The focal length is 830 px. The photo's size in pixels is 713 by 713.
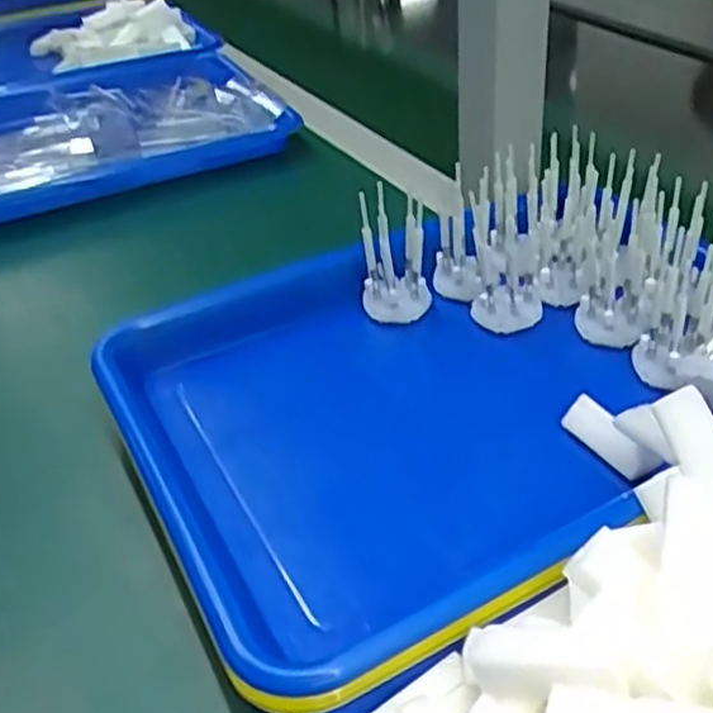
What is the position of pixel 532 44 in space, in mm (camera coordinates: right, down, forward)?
(108, -190, 501)

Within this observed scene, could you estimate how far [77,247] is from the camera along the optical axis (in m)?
0.642

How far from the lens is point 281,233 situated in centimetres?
71.7

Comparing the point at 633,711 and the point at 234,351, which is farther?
the point at 234,351

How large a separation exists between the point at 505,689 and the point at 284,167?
21.40 inches

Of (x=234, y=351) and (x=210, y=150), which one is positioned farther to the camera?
(x=210, y=150)

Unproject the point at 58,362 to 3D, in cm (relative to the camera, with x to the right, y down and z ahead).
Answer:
(-20.9, 0.5, 59.9)

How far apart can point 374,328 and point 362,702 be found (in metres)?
0.239

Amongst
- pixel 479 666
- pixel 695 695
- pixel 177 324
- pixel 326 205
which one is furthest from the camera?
pixel 326 205

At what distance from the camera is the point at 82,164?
678 mm

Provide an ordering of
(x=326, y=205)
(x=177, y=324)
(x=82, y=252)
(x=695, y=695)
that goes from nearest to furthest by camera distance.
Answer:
1. (x=695, y=695)
2. (x=177, y=324)
3. (x=82, y=252)
4. (x=326, y=205)

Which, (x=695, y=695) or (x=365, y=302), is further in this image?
(x=365, y=302)

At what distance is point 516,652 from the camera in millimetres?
242

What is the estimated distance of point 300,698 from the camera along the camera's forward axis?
0.884 ft

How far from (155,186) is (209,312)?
283mm

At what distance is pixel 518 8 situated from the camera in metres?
0.474

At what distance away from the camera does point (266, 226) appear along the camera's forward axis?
714 mm

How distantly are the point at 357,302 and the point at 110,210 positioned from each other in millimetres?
289

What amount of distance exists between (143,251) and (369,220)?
278mm

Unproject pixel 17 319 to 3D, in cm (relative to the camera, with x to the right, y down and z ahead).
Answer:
(-22.9, -2.5, 57.7)

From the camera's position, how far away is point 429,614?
0.284 metres

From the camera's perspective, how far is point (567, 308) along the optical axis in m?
0.471

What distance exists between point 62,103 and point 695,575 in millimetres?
741
